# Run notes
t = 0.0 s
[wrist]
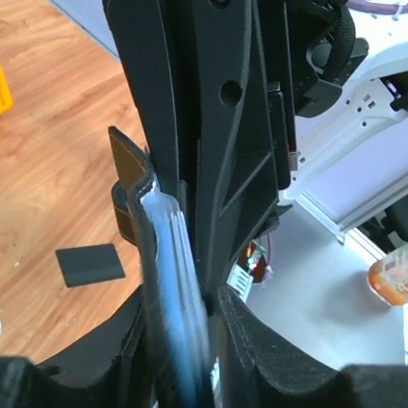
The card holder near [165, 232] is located 4.5 cm from the end effector's fingertips.
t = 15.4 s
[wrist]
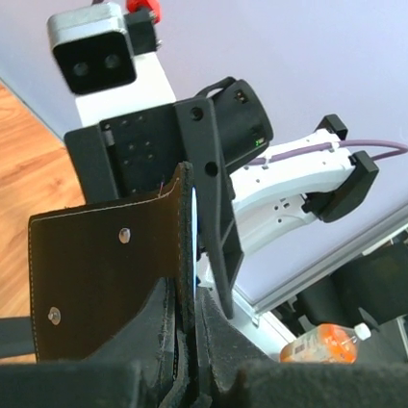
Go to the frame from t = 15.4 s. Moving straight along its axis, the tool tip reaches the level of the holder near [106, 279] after 1.3 cm.
